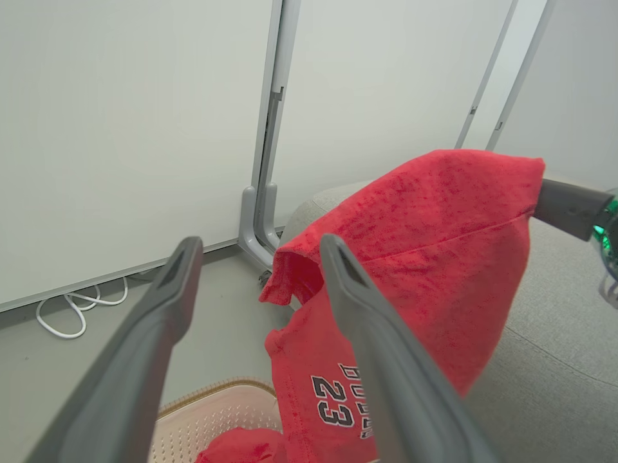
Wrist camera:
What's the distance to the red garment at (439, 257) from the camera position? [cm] Around 18.5 cm.
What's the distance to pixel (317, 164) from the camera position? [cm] Around 99.6 cm.
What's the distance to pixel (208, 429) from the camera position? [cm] Around 45.0 cm.
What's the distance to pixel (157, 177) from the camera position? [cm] Around 65.4 cm.
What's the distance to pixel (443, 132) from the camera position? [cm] Around 138.8 cm.
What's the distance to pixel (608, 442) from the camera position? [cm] Around 33.5 cm.
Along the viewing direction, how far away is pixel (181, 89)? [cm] That's 60.2 cm.
